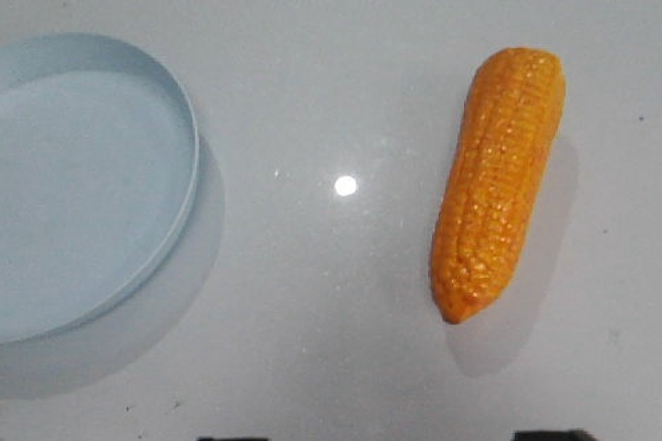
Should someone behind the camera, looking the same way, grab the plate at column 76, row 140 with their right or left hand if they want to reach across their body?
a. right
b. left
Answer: a.
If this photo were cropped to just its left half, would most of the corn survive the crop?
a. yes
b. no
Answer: b.
